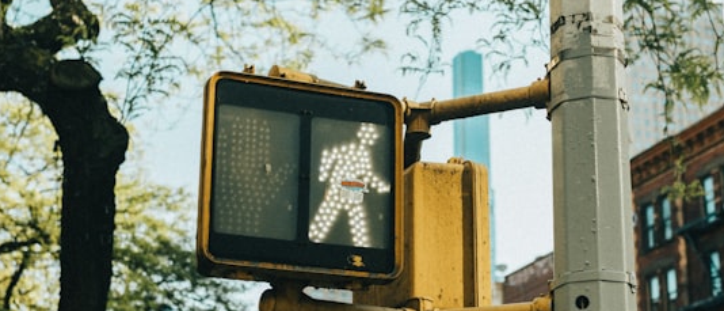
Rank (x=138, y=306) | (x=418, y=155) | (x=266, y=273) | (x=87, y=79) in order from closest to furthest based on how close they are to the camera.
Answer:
(x=266, y=273), (x=418, y=155), (x=87, y=79), (x=138, y=306)

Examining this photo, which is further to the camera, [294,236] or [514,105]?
[514,105]

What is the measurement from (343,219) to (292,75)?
16.3 inches

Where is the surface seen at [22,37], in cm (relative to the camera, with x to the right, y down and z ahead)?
(-260, -90, 1043)

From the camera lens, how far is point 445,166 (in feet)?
12.3

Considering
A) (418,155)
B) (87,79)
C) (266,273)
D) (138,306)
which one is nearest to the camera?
(266,273)

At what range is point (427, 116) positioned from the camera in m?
3.91

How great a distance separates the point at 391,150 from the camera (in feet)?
11.4

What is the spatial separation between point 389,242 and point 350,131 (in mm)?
298

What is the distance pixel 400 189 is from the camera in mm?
3460

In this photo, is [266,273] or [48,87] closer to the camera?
[266,273]

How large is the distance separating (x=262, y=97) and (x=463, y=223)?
0.71 m

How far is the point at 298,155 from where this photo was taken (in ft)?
11.1

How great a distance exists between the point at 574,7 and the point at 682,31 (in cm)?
709

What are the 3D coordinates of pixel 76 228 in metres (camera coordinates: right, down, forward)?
(-2.08, 0.53, 9.91)

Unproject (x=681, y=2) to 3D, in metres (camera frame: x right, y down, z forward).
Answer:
(2.88, -1.38, 12.36)

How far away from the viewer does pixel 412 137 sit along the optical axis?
3889 mm

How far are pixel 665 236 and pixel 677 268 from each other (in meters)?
1.80

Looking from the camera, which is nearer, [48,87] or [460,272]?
[460,272]

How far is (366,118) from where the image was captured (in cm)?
347

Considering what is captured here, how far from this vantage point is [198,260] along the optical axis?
3.24 metres

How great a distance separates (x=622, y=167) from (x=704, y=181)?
51.9m

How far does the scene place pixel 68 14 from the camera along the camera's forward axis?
10.5 metres
